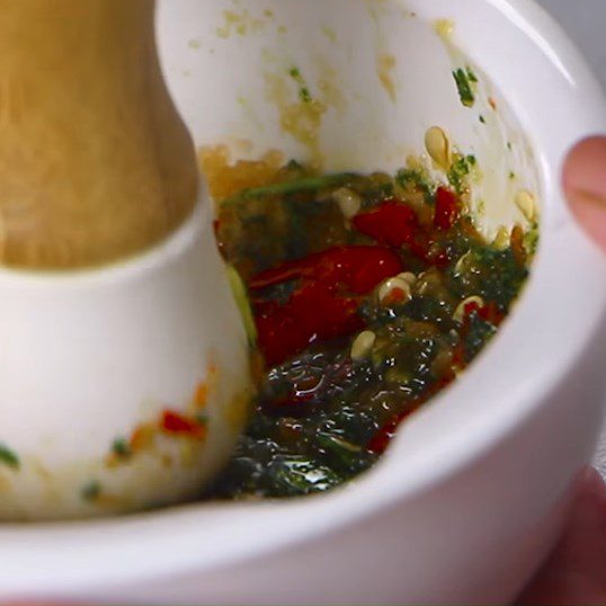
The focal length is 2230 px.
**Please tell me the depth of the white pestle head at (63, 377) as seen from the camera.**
The white pestle head at (63, 377) sits about 0.271 m away.

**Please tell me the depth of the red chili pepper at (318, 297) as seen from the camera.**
The red chili pepper at (318, 297) sits about 0.316 m away.

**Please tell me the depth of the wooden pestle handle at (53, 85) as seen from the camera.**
The wooden pestle handle at (53, 85) sits about 0.258 m away.

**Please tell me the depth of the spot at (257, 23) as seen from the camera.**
The spot at (257, 23) sits about 0.335 m away.

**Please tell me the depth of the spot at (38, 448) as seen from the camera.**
The spot at (38, 448) sits about 0.274 m away.

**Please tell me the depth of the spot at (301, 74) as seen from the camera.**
The spot at (301, 74) sits about 0.337 m away.

